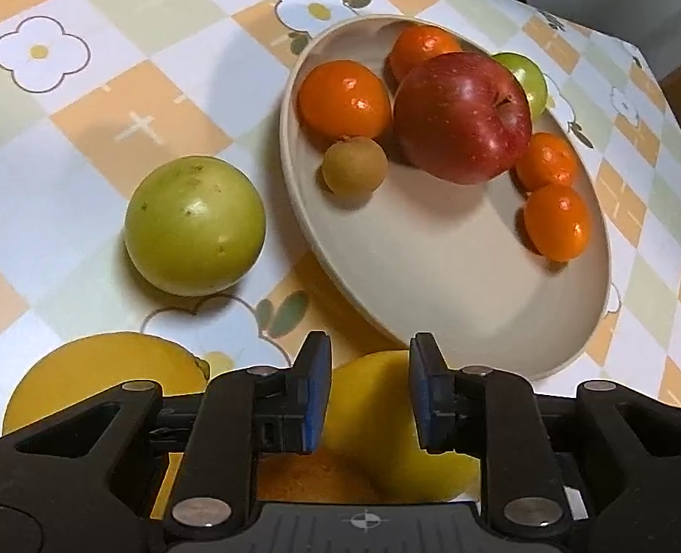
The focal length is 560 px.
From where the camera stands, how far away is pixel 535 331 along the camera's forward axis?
268 millimetres

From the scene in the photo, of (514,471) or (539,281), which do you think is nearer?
(514,471)

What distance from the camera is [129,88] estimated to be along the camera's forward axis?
0.22 metres

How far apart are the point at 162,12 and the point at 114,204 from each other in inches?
4.19

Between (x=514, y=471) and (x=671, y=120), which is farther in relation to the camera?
(x=671, y=120)

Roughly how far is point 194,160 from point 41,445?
0.12 m

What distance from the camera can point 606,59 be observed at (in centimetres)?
47.3

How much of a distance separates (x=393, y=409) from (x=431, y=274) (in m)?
0.10

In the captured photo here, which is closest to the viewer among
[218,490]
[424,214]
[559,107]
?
[218,490]

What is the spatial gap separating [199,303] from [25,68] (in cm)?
12.3

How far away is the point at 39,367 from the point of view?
5.16 inches

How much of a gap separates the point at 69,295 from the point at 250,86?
13.0 cm

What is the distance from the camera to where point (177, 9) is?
0.803 ft

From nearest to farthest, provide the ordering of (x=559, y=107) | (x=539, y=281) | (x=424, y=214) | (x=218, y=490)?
(x=218, y=490), (x=424, y=214), (x=539, y=281), (x=559, y=107)

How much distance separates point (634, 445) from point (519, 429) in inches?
0.75

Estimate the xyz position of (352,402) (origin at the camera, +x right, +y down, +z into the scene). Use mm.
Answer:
(3, 37, 165)

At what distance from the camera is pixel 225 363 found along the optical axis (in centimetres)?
20.0

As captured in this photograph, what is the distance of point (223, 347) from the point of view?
0.662 feet

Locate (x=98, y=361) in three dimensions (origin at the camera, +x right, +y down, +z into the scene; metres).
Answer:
(-0.062, 0.023, 0.134)

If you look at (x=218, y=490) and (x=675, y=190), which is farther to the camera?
(x=675, y=190)

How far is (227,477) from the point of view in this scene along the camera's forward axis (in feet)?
0.24

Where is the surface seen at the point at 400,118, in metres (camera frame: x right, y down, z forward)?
(0.026, -0.069, 0.239)

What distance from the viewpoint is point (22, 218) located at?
0.18m
